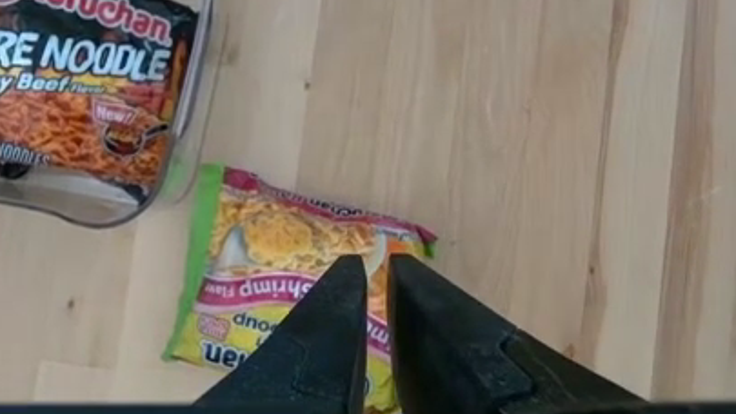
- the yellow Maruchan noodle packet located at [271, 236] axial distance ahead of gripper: 20.5 cm
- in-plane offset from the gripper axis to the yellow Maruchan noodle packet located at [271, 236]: left 4.0 cm, down 8.7 cm
